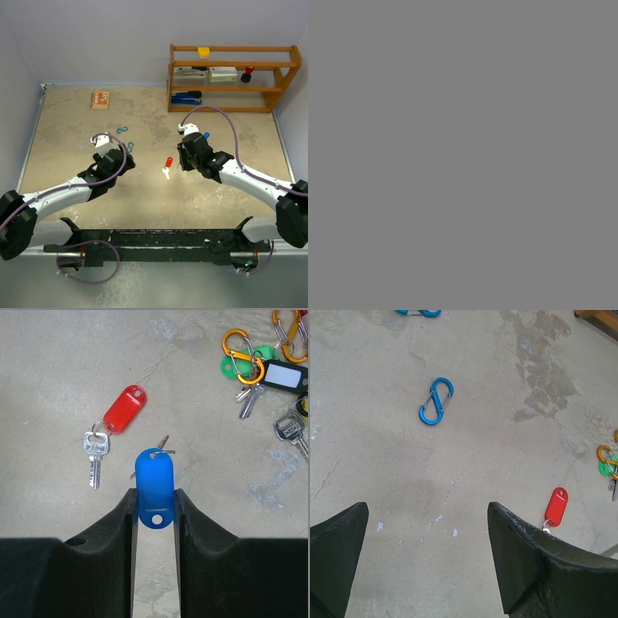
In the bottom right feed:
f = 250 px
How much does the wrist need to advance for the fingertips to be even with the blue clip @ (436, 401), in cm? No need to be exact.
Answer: Still 13 cm.
